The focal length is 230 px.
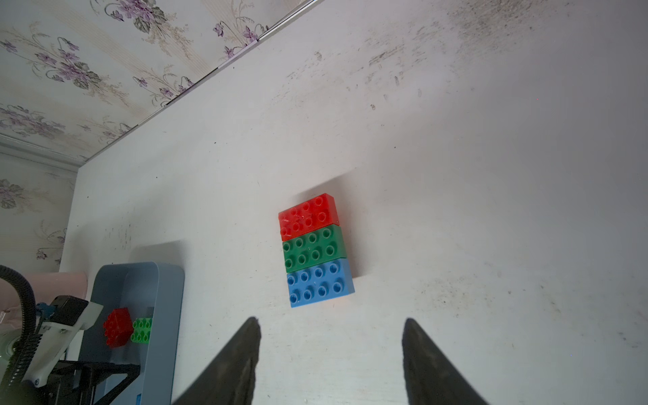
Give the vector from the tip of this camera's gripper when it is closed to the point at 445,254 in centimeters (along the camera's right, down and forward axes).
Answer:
(11.3, -0.4, 11.9)

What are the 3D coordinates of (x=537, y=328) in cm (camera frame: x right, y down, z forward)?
(16.6, 9.3, 17.8)

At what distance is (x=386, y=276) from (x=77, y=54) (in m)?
0.654

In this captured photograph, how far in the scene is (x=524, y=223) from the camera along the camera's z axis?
195mm

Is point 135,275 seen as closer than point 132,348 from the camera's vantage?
No

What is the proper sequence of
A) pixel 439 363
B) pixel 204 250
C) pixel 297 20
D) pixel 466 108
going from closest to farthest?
1. pixel 439 363
2. pixel 466 108
3. pixel 204 250
4. pixel 297 20

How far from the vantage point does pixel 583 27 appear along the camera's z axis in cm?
21.0

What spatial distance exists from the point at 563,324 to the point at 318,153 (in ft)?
0.898

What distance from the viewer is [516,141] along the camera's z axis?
211mm

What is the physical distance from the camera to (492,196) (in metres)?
0.209

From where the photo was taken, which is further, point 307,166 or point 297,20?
point 297,20

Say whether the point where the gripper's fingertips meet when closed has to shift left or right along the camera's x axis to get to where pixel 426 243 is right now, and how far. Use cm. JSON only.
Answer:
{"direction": "right", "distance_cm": 9.9}

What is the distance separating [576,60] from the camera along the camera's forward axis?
20.7cm

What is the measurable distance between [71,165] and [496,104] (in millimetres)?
1011

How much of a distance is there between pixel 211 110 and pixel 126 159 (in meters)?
0.274

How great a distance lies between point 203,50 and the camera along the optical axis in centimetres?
45.9

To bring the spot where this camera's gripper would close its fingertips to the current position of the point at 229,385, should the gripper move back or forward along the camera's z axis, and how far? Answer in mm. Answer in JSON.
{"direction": "back", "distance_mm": 21}

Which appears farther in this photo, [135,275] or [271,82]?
[135,275]

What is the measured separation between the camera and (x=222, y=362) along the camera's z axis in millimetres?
72

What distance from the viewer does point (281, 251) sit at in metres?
0.292

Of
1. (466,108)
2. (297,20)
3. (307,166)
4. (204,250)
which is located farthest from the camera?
(297,20)

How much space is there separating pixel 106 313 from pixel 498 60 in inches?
26.25

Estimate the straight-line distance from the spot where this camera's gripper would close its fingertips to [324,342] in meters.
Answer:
0.174

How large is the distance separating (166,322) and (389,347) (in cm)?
30.7

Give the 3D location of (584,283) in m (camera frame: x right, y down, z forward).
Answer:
(0.197, 0.058, 0.172)

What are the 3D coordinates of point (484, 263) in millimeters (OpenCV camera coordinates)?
(141, 51, 201)

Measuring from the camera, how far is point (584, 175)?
18.6 cm
